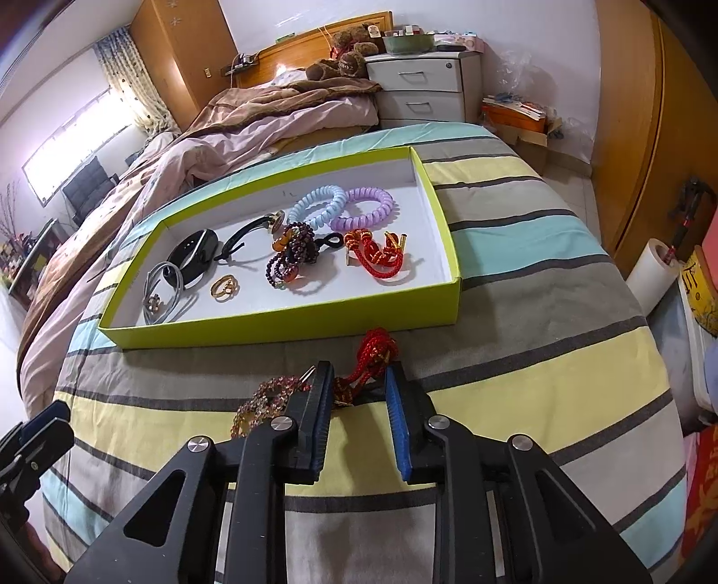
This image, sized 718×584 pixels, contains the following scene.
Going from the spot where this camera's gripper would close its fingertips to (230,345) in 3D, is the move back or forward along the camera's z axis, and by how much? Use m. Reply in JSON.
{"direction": "forward", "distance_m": 0.030}

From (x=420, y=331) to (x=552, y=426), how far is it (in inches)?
3.26

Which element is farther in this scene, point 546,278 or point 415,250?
point 415,250

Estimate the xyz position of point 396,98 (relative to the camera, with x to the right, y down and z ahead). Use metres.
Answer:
(0.165, -0.845, 0.913)

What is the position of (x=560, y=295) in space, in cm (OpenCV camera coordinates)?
(11.6, -0.3, 12.6)

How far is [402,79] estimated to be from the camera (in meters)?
0.826

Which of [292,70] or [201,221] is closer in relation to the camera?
[201,221]

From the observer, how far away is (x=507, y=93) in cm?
88.6

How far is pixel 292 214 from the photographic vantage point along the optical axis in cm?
21.4

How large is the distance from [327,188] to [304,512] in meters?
0.220

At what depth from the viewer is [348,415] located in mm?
122

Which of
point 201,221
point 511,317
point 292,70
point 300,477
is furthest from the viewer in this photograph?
point 292,70

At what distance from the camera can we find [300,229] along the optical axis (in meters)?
0.169

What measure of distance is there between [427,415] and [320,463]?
1.46 inches

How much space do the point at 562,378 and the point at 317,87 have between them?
135.0 centimetres

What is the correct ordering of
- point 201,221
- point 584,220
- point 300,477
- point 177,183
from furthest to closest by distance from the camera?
point 584,220 → point 177,183 → point 201,221 → point 300,477

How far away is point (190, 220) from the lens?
0.254 m

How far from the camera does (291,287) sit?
17.5 centimetres

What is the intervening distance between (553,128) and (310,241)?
52.97 inches

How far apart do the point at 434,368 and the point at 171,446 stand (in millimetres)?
162

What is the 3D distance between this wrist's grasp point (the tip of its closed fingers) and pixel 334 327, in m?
0.027

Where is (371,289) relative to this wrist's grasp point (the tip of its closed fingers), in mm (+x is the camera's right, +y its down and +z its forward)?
(7, -44, 30)

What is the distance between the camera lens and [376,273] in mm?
157

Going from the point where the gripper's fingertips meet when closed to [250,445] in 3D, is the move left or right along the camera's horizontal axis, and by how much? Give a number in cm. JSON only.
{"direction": "left", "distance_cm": 3.1}

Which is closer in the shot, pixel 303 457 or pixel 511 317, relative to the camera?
pixel 303 457

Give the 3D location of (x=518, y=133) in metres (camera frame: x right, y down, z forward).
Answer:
(0.719, -0.748, 0.906)

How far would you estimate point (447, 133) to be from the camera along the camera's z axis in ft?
0.898
